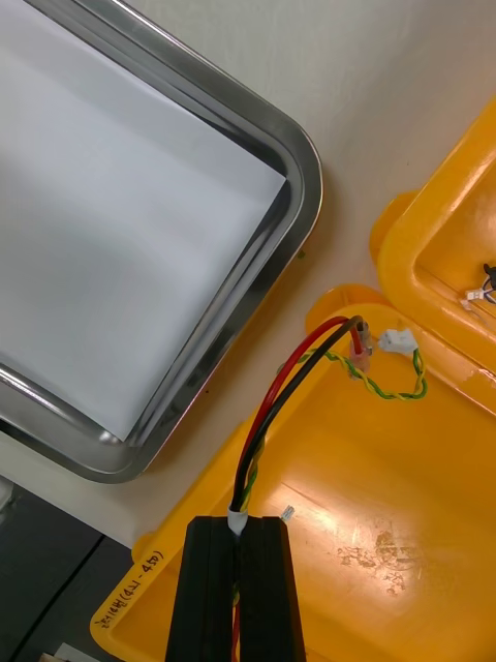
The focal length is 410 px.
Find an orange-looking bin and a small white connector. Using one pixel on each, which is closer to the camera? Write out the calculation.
Orange-looking bin: pixel (386, 530), depth ≈ 29.7 cm
Small white connector: pixel (405, 341), depth ≈ 17.0 cm
Depths: 17.0 < 29.7
Closer to the camera: small white connector
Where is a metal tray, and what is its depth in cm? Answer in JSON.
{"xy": [26, 412], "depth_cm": 28.0}
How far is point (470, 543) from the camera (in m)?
0.291
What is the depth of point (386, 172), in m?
0.217
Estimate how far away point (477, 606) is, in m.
0.311
